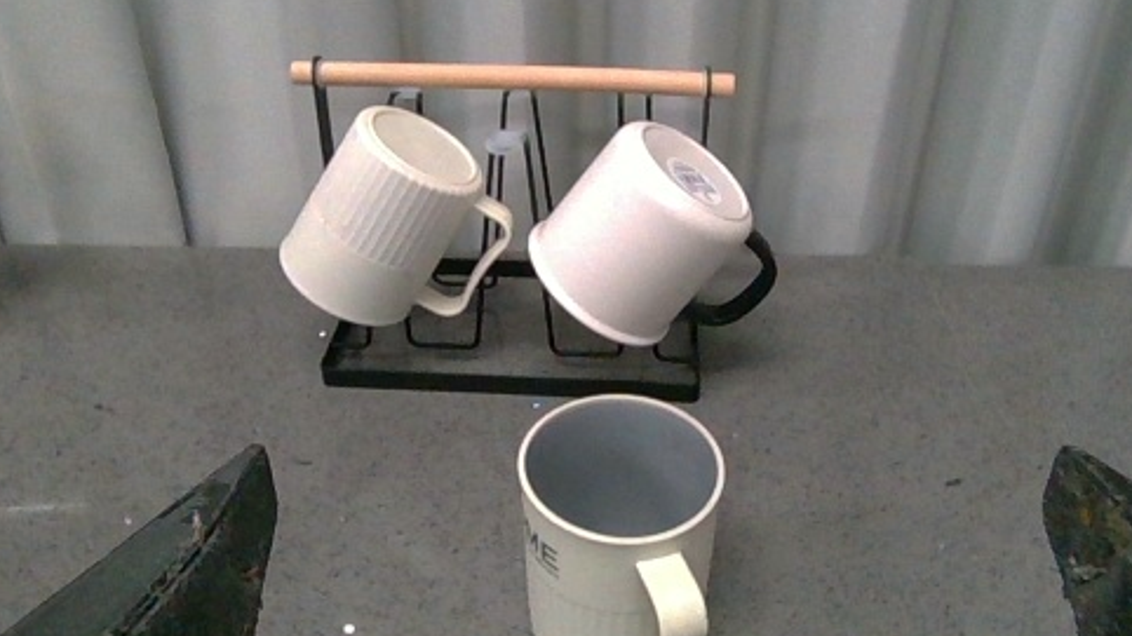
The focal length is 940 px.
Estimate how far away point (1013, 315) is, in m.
0.64
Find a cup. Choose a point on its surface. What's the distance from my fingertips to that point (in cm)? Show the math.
Where the fingertips would meet: at (638, 470), depth ≈ 10.0 cm
Cup: at (623, 472), depth ≈ 43.0 cm
Ahead = object depth - fingertip depth = 43.0 - 10.0 = 33.0 cm
Right of the fingertips ≈ 1.9 cm
Down from the fingertips ≈ 7.5 cm
Straight-line distance = √(ahead² + right² + down²) = √(33.0² + 1.9² + 7.5²) = 33.9 cm
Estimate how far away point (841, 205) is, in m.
0.70
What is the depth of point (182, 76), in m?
0.66
